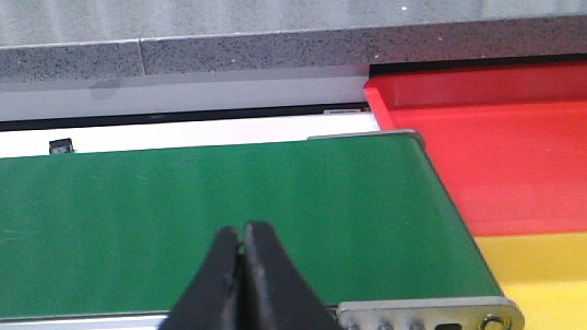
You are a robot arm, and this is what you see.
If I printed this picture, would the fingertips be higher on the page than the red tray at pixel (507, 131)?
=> no
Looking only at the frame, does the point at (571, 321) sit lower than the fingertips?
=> yes
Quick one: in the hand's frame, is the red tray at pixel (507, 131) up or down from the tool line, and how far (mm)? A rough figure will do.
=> down 113 millimetres
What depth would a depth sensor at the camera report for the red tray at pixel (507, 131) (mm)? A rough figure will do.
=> about 494 millimetres
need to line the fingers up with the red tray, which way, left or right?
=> right
